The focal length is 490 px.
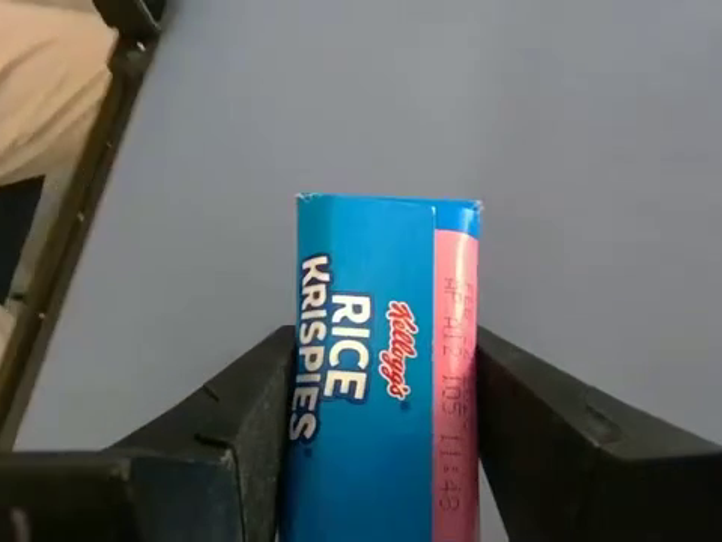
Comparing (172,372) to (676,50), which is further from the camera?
(676,50)

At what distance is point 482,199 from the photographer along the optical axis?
24.8 cm

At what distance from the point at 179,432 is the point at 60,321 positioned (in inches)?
7.89

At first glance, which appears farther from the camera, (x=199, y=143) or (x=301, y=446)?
(x=199, y=143)

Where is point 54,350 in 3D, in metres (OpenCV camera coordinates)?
(-0.141, 0.037, 0.220)

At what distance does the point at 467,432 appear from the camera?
89 mm

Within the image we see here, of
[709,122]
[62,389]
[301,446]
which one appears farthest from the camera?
[709,122]

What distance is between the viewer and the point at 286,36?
27.0 centimetres

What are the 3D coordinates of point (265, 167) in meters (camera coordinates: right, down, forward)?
(-0.049, -0.053, 0.248)

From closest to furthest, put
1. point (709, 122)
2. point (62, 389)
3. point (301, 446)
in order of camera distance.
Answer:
point (301, 446) < point (62, 389) < point (709, 122)

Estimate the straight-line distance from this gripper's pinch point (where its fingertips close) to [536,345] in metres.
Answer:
0.141

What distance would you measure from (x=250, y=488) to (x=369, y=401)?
0.032 metres

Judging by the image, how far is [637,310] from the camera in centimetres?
23.5

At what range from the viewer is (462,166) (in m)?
0.252

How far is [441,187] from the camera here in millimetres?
249

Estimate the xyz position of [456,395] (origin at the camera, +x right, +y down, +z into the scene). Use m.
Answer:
(0.017, 0.022, 0.089)

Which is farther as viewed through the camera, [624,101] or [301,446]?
[624,101]

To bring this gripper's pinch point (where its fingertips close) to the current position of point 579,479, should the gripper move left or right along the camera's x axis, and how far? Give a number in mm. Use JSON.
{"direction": "right", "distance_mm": 22}

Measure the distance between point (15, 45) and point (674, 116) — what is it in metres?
0.620

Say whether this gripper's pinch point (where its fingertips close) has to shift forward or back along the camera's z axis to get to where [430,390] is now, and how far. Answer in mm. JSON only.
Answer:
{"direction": "back", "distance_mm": 22}

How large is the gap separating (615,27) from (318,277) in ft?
0.909

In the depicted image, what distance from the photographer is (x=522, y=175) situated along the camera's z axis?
0.827 ft

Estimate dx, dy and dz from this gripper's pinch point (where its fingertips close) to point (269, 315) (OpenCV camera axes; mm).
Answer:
(-49, 3, 119)

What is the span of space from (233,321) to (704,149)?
256 millimetres

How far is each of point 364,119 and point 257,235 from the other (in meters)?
0.084

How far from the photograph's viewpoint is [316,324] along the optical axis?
90 millimetres

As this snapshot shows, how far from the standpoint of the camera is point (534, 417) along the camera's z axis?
0.077 m
